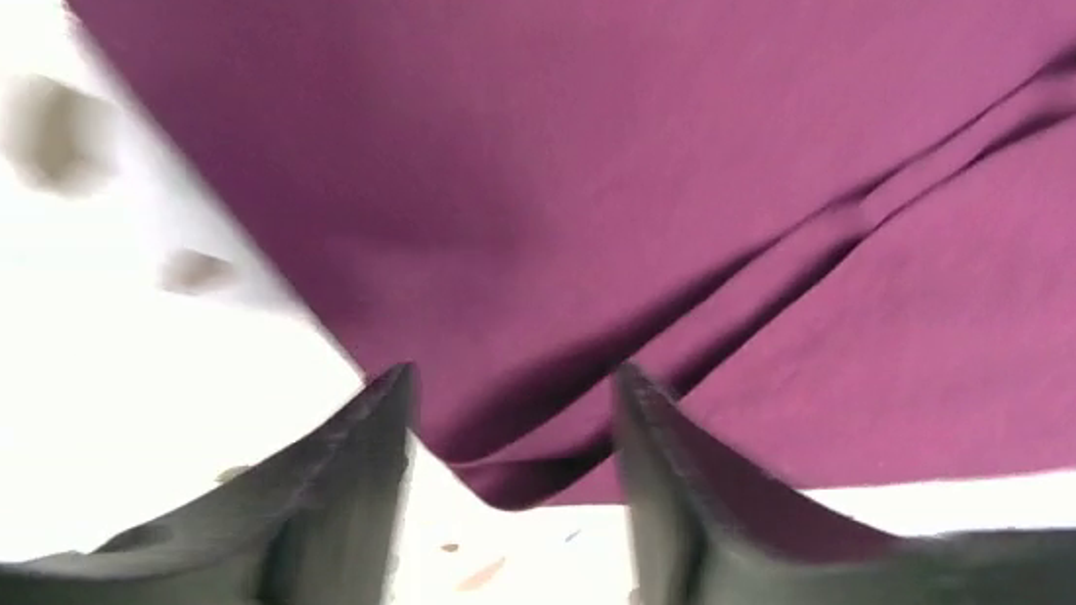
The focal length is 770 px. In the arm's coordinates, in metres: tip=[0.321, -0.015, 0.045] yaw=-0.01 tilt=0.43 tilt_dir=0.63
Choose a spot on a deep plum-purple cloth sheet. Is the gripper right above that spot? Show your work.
Deep plum-purple cloth sheet: at (752, 83)
Where the gripper would land: (472, 278)
Offset right in the image ≈ 0.068 m
Offset up in the image ≈ 0.039 m
Image right, in the arm's axes = (cos(yaw), sin(yaw)) = (cos(-0.01), sin(-0.01)) = (1.000, -0.010)
Image up, in the arm's axes = (-sin(yaw), cos(yaw)) = (0.010, 1.000)
Move = offset right × image right + offset up × image up = 0.068 × (1.000, -0.010) + 0.039 × (0.010, 1.000) = (0.068, 0.038) m
Target = tip + move = (0.321, -0.015) + (0.068, 0.038) = (0.389, 0.023) m
Length of the move = √(0.068² + 0.038²) = 0.078 m
Lined up (within 0.02 m)? 0.078 ≥ 0.02, so no
